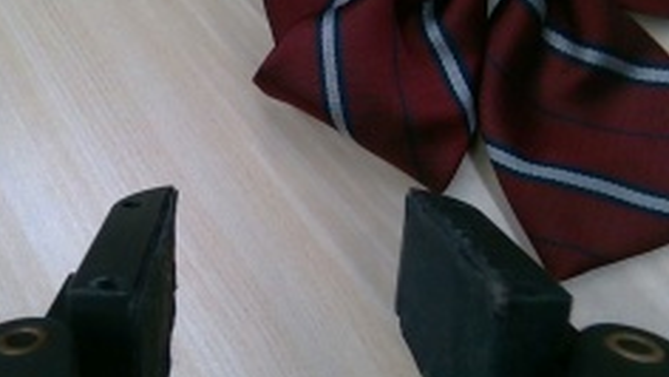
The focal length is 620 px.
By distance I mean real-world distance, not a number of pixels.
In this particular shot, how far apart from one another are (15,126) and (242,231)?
0.311 ft

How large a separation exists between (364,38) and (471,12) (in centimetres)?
3.1

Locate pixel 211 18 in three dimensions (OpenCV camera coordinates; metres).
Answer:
(-0.043, -0.060, 0.212)

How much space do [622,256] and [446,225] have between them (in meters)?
0.106

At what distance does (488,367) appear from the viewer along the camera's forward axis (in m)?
0.076

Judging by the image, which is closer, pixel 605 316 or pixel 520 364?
pixel 520 364

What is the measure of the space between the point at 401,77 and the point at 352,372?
8.5 centimetres

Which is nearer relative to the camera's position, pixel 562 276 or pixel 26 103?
pixel 562 276

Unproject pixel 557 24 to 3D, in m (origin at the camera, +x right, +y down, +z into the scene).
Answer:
(0.062, -0.047, 0.189)

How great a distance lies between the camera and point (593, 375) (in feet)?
0.222

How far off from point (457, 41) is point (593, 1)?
36 mm

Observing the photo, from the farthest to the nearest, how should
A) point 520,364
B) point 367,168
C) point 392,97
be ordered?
point 367,168, point 392,97, point 520,364

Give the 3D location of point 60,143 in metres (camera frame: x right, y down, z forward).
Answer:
(-0.096, -0.016, 0.206)

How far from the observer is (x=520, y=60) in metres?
0.184

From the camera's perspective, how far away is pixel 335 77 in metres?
0.171

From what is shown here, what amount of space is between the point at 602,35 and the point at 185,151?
12.7 centimetres

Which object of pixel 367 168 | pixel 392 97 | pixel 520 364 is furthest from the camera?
pixel 367 168

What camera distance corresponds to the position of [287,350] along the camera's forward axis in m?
0.184

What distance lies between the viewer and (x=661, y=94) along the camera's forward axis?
0.190 metres

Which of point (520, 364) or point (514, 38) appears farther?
point (514, 38)

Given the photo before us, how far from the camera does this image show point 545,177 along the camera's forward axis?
18.2 centimetres

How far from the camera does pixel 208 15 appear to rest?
21.3 centimetres

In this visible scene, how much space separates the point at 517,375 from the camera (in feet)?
0.248
